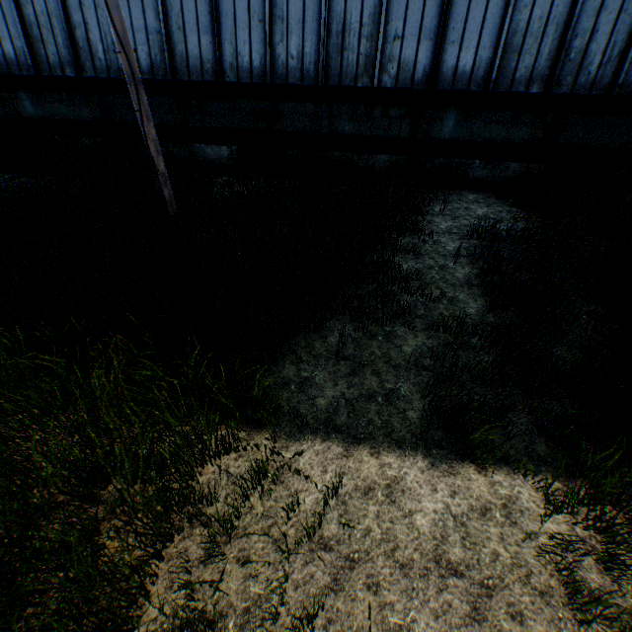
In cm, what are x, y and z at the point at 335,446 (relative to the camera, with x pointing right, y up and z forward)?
(19, -130, 313)

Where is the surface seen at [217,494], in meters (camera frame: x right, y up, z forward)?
(-0.83, -1.51, 2.67)

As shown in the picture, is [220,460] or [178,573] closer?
[178,573]

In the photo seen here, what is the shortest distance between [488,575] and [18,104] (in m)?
16.0

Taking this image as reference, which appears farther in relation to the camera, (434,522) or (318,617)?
(434,522)

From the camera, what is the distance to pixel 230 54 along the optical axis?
860cm

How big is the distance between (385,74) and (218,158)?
5310 millimetres

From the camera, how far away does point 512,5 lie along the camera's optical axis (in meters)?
7.29

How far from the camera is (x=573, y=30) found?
24.3 feet

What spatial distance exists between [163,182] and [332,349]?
4507 millimetres

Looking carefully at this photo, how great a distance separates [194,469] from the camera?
9.09ft

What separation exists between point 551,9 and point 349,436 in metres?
10.6

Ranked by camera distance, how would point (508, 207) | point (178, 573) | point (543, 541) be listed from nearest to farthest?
point (178, 573), point (543, 541), point (508, 207)

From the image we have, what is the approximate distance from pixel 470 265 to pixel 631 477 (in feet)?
13.0

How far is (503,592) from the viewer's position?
7.58 ft

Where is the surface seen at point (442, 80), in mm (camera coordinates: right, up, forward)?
(3282, 6091, 8172)

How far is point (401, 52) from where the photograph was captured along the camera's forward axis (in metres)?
8.05

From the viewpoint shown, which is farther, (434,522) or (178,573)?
(434,522)

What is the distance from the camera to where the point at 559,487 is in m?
2.88

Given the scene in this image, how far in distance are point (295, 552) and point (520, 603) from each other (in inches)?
65.0

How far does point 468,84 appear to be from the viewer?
8.13m

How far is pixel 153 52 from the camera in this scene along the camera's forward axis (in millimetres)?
8852

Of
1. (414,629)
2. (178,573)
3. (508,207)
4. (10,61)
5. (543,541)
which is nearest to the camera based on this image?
(414,629)
